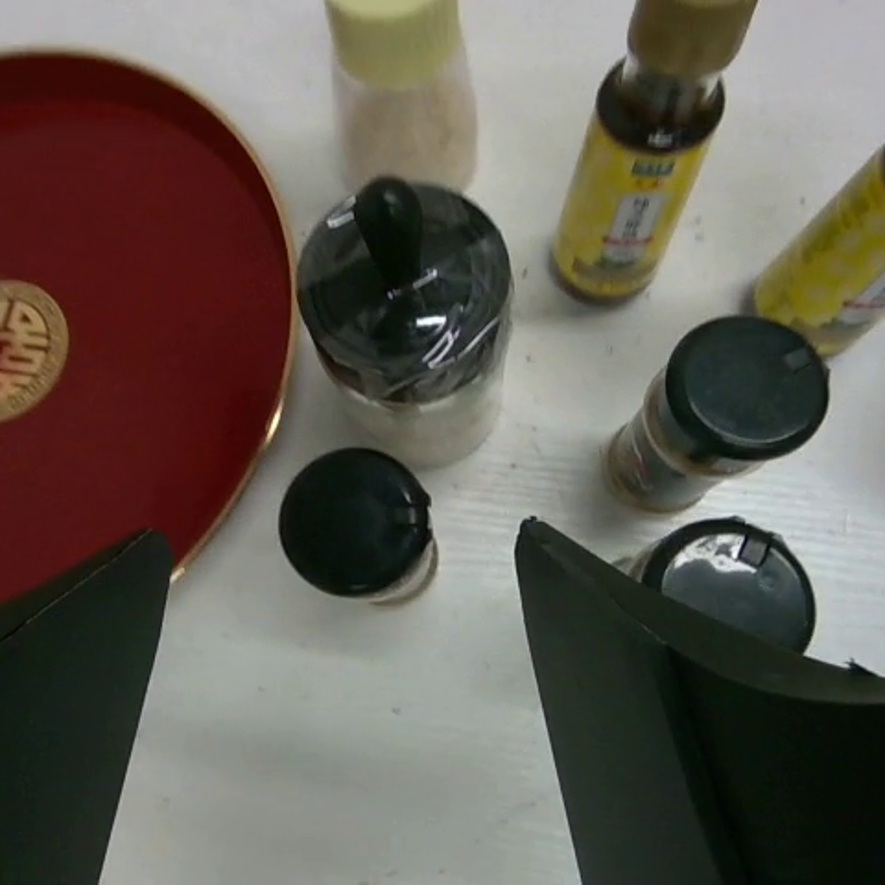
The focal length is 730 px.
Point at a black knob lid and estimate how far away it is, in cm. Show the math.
Location: (354, 511)
Opposite edges: (300, 575), (406, 470)
Span in pixels = sqrt((406 - 300)^2 + (575 - 470)^2) = 149 px
Physical span ≈ 4.0 cm
Distance = focal length * physical span / span in pixels = 730 * 4.0 / 149 = 19.6 cm
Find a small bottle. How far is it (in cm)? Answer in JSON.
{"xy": [662, 100], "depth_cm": 19.9}
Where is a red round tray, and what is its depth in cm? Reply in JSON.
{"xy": [72, 176], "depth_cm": 36.1}
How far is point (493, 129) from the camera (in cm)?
33.9
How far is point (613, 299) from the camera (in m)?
0.308
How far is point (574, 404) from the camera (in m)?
0.301
